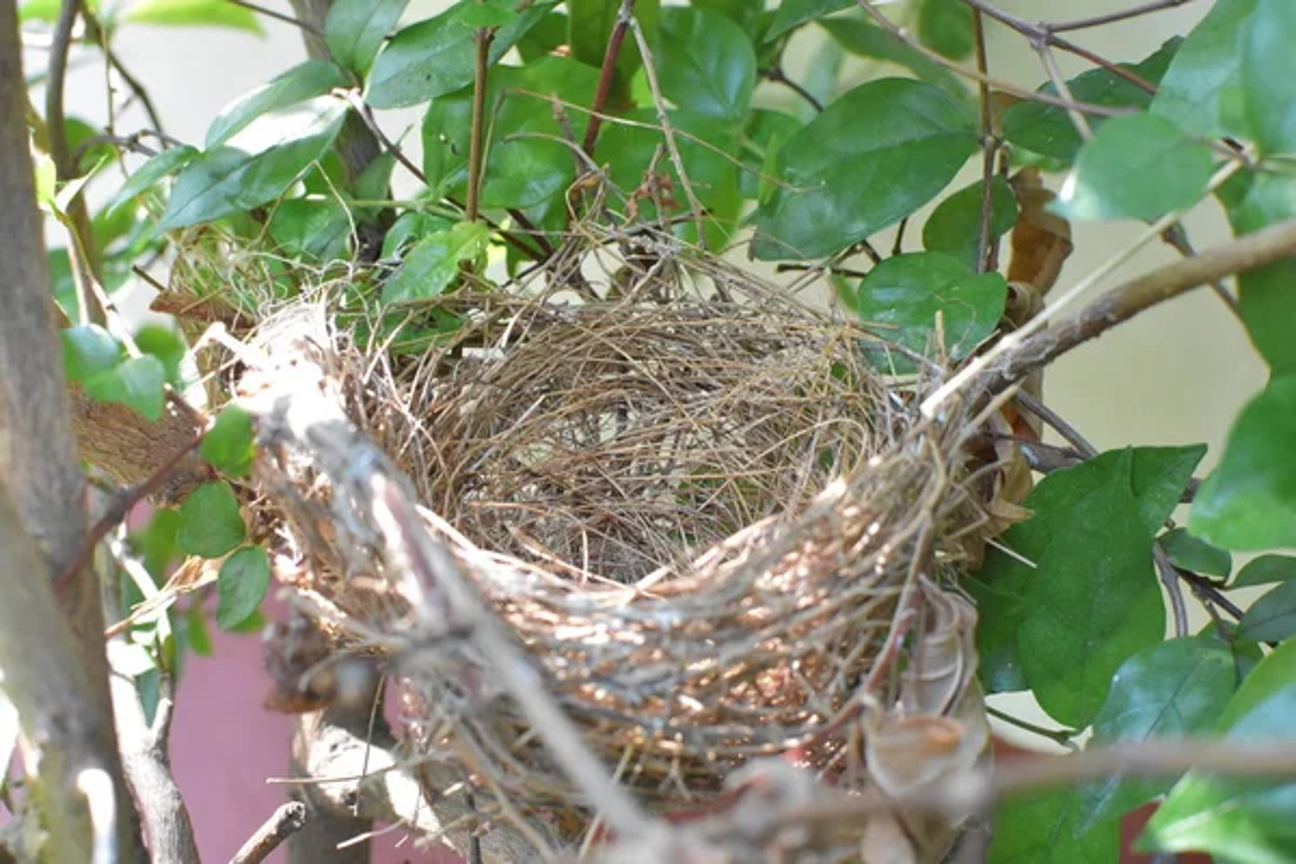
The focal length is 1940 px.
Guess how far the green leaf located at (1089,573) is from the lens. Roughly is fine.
0.30 m
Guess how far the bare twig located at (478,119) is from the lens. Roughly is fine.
0.34 m
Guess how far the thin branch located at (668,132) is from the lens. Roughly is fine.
0.34 m
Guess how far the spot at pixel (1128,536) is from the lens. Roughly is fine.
0.30 m
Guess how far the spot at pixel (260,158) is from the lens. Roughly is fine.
0.34 m
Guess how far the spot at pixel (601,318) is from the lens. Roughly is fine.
0.36 m
